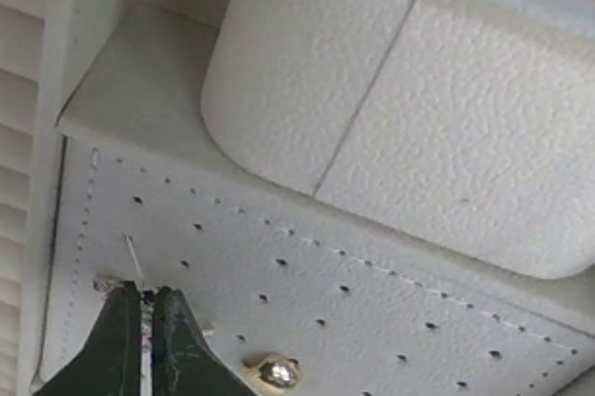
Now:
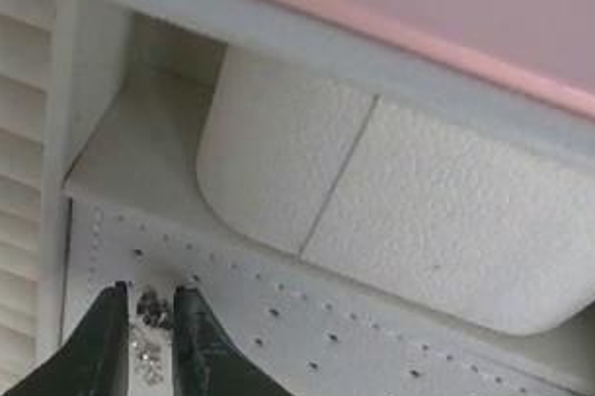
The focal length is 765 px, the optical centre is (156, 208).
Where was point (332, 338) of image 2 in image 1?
[344, 289]
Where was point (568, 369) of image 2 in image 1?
out of view
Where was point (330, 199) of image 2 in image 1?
[353, 125]
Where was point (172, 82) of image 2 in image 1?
[172, 20]
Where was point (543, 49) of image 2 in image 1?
out of view
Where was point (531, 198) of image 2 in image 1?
[576, 113]
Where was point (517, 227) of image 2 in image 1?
[558, 149]
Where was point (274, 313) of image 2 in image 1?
[281, 263]
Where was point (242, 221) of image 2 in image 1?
[253, 157]
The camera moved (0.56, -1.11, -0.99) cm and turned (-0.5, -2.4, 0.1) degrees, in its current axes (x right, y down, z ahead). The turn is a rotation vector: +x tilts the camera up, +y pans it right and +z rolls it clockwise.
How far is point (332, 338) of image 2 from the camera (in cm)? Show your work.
In image 1: (344, 289)
Lens distortion: small
Without the rotation = (344, 289) rotated by (0.5, 2.4, -0.1) degrees = (378, 283)
Shift in y = 283 − 338 = -55 px
Pixels from centre = 283 − 208 = 75 px
Depth = (focal length × move down − pixels from centre × move ahead) ÷ shift = (765 × (-1.11) − 75 × (-0.99)) ÷ (-55) = (-849.15 − (-74.25)) ÷ (-55) = -774.9 ÷ (-55) = 14.1 cm
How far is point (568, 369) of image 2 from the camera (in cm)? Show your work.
In image 1: out of view, so can't triangulate
Depth by eye ≈ 12.5 cm
